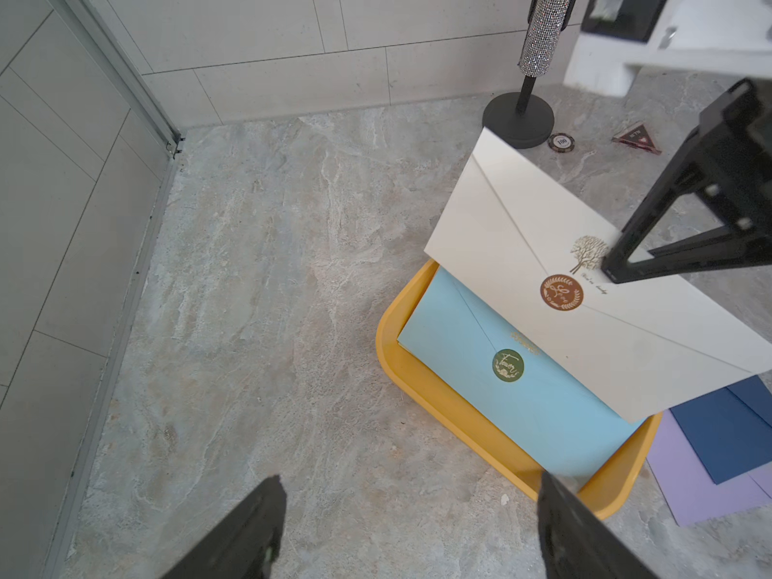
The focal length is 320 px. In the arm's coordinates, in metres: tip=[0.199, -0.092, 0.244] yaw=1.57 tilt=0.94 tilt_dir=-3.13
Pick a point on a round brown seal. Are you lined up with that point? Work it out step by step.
Round brown seal: at (561, 292)
Spot straight below the gripper: (419, 481)
Offset right in the picture: about 0.111 m
Offset up in the picture: about 0.119 m
Picture right, in the arm's axes = (cos(yaw), sin(yaw)) = (cos(1.57), sin(1.57)) = (0.001, 1.000)
Picture up, in the arm's axes = (-sin(yaw), cos(yaw)) = (-1.000, 0.001)
Move = offset right * picture right + offset up * picture up = 0.111 * (0.001, 1.000) + 0.119 * (-1.000, 0.001) = (-0.119, 0.111) m
Target = tip + move = (0.199, -0.092) + (-0.119, 0.111) = (0.080, 0.019) m
Distance to move = sqrt((-0.119)^2 + 0.111^2) = 0.163 m
Lined up (within 0.02 m)? 0.163 >= 0.02, so no
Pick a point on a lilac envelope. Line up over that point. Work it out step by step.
Lilac envelope: at (700, 499)
Spot straight below the gripper: (419, 481)
Offset right in the picture: about 0.257 m
Offset up in the picture: about -0.015 m
Picture right, in the arm's axes = (cos(yaw), sin(yaw)) = (cos(1.57), sin(1.57)) = (0.001, 1.000)
Picture up, in the arm's axes = (-sin(yaw), cos(yaw)) = (-1.000, 0.001)
Move = offset right * picture right + offset up * picture up = 0.257 * (0.001, 1.000) + (-0.015) * (-1.000, 0.001) = (0.015, 0.257) m
Target = tip + move = (0.199, -0.092) + (0.015, 0.257) = (0.214, 0.165) m
Distance to move = sqrt(0.015^2 + 0.257^2) = 0.257 m
Lined up before moving (within 0.02 m)? 0.257 >= 0.02, so no
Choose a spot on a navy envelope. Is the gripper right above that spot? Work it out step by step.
Navy envelope: at (738, 429)
Spot straight below the gripper: (419, 481)
Offset right in the picture: about 0.315 m
Offset up in the picture: about 0.042 m
Picture right, in the arm's axes = (cos(yaw), sin(yaw)) = (cos(1.57), sin(1.57)) = (0.001, 1.000)
Picture up, in the arm's axes = (-sin(yaw), cos(yaw)) = (-1.000, 0.001)
Move = offset right * picture right + offset up * picture up = 0.315 * (0.001, 1.000) + 0.042 * (-1.000, 0.001) = (-0.042, 0.315) m
Target = tip + move = (0.199, -0.092) + (-0.042, 0.315) = (0.157, 0.223) m
Distance to move = sqrt((-0.042)^2 + 0.315^2) = 0.318 m
Lined up (within 0.02 m)? 0.318 >= 0.02, so no
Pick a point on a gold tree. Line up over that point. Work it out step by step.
Gold tree: at (590, 250)
Spot straight below the gripper: (419, 481)
Offset right in the picture: about 0.123 m
Offset up in the picture: about 0.134 m
Picture right, in the arm's axes = (cos(yaw), sin(yaw)) = (cos(1.57), sin(1.57)) = (0.001, 1.000)
Picture up, in the arm's axes = (-sin(yaw), cos(yaw)) = (-1.000, 0.001)
Move = offset right * picture right + offset up * picture up = 0.123 * (0.001, 1.000) + 0.134 * (-1.000, 0.001) = (-0.134, 0.123) m
Target = tip + move = (0.199, -0.092) + (-0.134, 0.123) = (0.065, 0.031) m
Distance to move = sqrt((-0.134)^2 + 0.123^2) = 0.182 m
Lined up before moving (within 0.02 m)? 0.182 >= 0.02, so no
